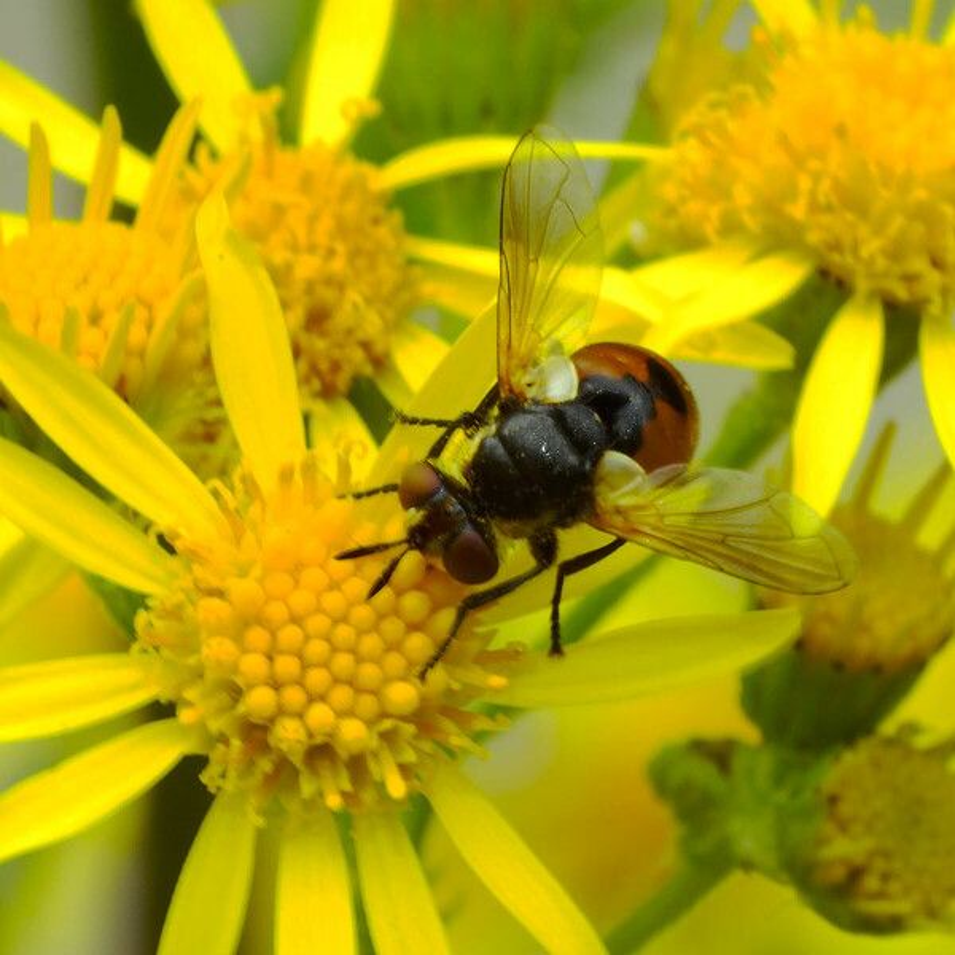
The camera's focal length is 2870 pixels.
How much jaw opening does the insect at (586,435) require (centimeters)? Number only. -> 1.0
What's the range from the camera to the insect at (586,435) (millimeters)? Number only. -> 61
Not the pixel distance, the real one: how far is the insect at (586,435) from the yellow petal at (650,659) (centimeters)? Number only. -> 0.5
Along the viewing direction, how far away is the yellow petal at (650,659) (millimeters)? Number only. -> 59
